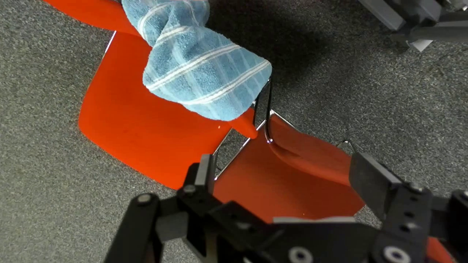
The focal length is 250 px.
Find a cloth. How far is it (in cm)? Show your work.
Location: (203, 73)
Edge pixels: (149, 90), (210, 29)
Apparent span = √((210 - 149)² + (90 - 29)²) = 86 px
Actual span ≈ 13.8 cm
Distance = focal length × actual span / apparent span = 250 × 13.8 / 86 = 40.1 cm
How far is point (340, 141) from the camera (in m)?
1.198
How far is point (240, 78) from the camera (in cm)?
43.5
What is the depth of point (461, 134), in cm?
112.0
